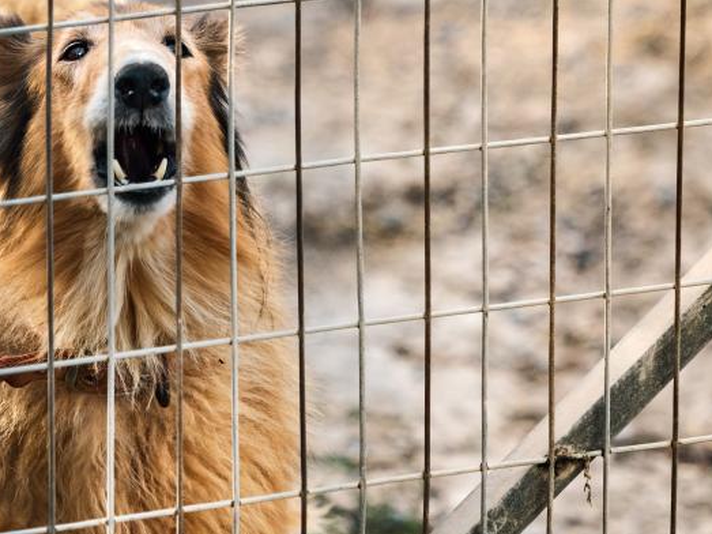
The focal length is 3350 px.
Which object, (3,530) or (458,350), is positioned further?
(458,350)

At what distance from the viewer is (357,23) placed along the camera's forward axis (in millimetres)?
5464

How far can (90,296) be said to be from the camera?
763 cm

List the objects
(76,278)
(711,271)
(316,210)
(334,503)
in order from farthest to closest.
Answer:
1. (316,210)
2. (334,503)
3. (76,278)
4. (711,271)

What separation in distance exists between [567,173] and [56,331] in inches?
274

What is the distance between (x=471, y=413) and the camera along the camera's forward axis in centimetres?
1166

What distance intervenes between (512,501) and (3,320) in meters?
1.55

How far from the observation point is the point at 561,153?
14586 mm

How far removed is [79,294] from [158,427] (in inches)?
17.1

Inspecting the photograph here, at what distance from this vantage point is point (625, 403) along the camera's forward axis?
6435mm

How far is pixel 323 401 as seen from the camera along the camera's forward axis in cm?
918

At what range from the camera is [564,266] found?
43.3ft

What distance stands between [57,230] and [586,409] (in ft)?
5.51

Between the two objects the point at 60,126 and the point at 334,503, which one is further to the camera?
the point at 334,503

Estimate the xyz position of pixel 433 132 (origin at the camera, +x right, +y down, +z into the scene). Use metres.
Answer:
(0.34, -0.58, 14.53)

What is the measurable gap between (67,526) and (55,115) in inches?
85.6

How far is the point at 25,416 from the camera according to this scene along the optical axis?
7.14 metres

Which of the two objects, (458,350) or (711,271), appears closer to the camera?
(711,271)

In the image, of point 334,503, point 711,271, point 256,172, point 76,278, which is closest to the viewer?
point 256,172

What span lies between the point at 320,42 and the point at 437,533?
10016mm

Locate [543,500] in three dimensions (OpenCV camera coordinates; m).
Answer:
(0.36, 0.45, 6.42)

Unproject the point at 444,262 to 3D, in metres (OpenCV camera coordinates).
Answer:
(0.35, -0.02, 13.22)

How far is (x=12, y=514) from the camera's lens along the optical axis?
7.08 meters
